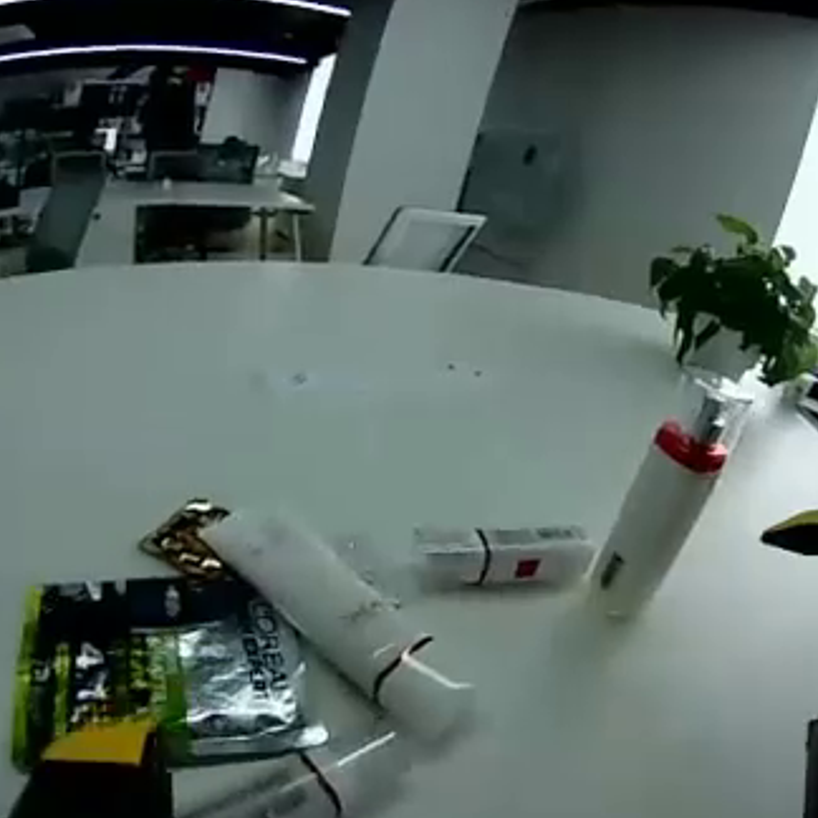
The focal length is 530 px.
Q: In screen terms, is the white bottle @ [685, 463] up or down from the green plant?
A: down
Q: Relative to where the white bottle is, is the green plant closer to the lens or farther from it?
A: farther
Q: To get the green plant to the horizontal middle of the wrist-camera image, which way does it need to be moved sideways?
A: left
